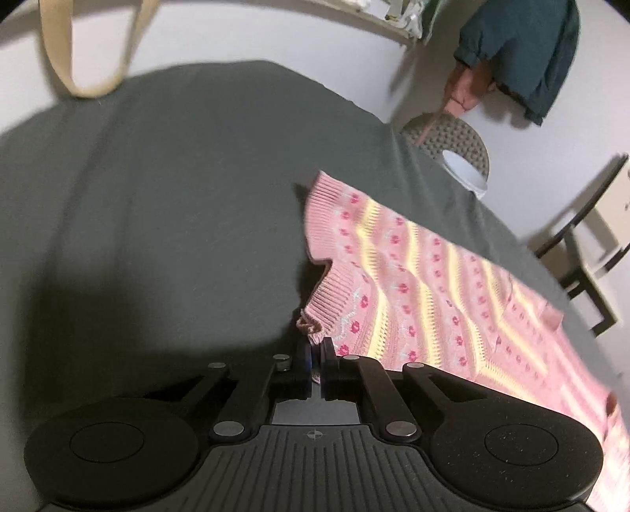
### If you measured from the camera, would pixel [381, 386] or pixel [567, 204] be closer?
Pixel [381, 386]

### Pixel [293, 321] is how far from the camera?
0.179 metres

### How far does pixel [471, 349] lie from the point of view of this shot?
0.197 metres

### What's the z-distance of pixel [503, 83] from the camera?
0.705 metres

